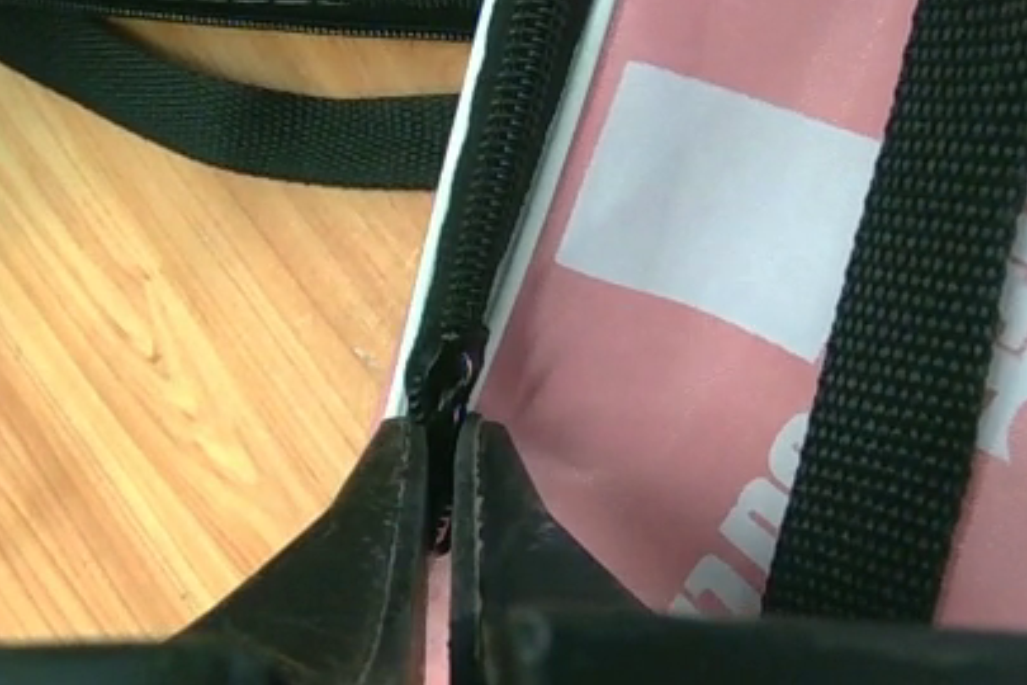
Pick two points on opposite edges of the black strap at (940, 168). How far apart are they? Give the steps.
Real size ≈ 1.8 cm
Opposite edges: (880, 154), (1025, 190)
Size in the image = √((1025 − 880)² + (190 − 154)²) = 149 px
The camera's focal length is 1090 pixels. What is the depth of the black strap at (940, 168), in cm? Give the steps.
Depth = focal length × real size / size in the image = 1090 × 1.8 / 149 = 13.2 cm
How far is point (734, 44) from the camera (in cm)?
15.4
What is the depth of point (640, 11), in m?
0.155
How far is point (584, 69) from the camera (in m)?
0.156
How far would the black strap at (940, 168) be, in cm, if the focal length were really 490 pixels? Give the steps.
Depth = focal length × real size / size in the image = 490 × 1.8 / 149 = 5.9 cm
